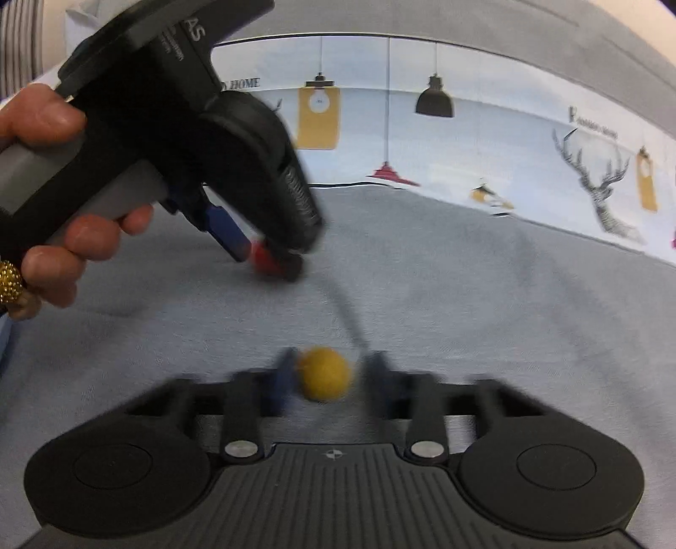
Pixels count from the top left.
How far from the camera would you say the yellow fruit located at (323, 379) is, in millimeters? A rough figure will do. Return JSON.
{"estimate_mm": 133}
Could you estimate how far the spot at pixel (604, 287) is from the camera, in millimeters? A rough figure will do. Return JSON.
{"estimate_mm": 226}
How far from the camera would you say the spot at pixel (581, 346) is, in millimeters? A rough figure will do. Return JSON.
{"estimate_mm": 170}
